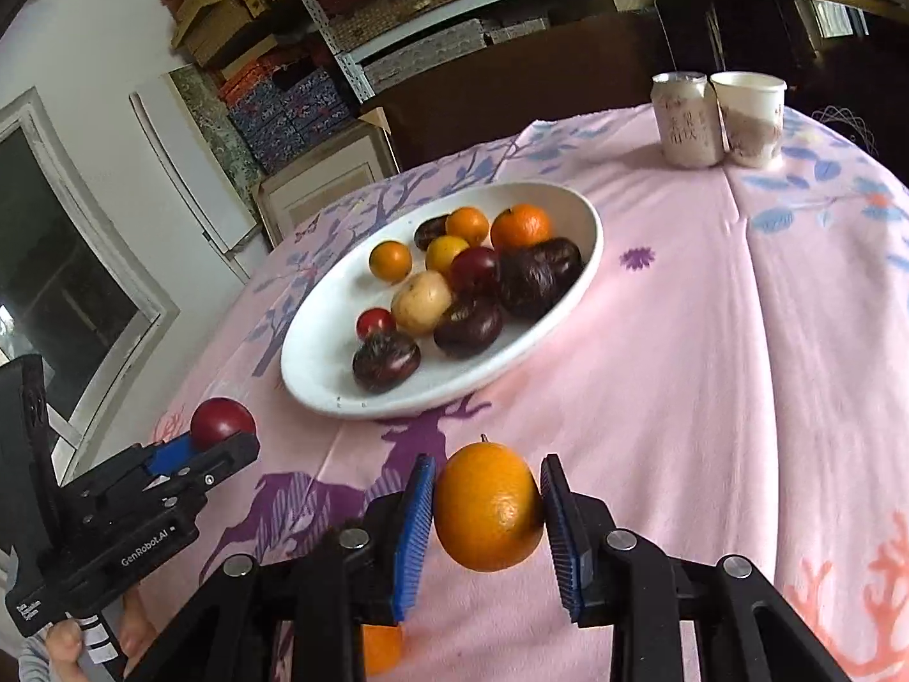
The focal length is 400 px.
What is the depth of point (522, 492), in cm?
10.4
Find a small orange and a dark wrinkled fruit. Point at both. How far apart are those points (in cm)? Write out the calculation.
Small orange: pixel (389, 260), depth: about 31.6 cm
Dark wrinkled fruit: pixel (385, 358), depth: about 22.8 cm
Difference across the image: about 8.8 cm
Depth difference = 31.6 - 22.8 = 8.8 cm
Straight-line distance = sqrt(difference across the image^2 + depth difference^2) = sqrt(8.8^2 + 8.8^2) = 12.4 cm
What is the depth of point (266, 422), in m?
0.293
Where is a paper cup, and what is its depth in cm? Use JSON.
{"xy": [750, 99], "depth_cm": 21.7}
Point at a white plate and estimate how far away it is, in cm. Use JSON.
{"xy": [321, 341], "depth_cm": 30.5}
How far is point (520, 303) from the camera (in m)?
0.223
